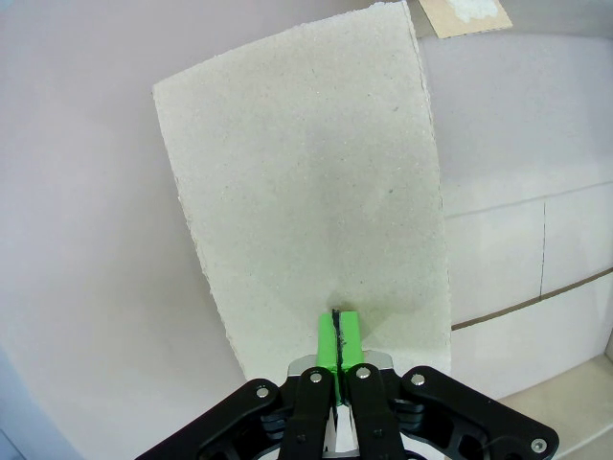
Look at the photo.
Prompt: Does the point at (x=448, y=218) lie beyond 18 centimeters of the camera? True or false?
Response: True

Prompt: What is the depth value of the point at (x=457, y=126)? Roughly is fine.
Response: 21 centimeters

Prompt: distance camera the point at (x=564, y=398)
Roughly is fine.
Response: 26 centimeters

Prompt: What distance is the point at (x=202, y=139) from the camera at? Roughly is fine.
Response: 13 centimeters

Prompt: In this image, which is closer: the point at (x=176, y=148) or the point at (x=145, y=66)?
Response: The point at (x=176, y=148)

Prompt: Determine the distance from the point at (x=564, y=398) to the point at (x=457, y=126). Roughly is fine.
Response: 31 centimeters

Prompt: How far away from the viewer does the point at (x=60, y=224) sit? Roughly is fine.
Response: 25 centimeters

